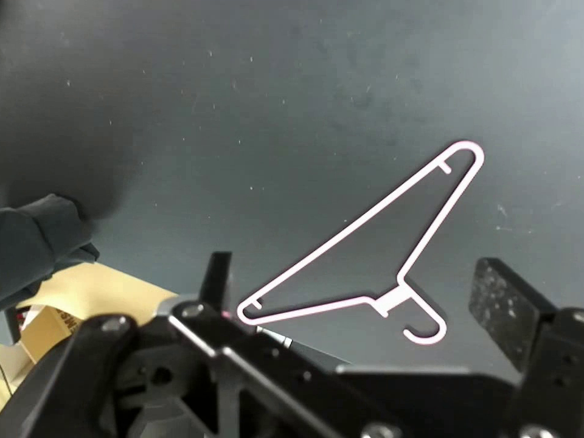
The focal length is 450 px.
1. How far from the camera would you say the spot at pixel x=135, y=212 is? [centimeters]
59.9 cm
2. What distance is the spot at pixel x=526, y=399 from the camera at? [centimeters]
7.9 cm
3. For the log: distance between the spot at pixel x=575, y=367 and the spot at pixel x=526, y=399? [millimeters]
21 mm
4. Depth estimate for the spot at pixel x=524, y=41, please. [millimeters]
423 mm
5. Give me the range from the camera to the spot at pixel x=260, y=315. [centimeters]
64.0 cm
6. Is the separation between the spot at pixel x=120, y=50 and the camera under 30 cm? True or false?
false
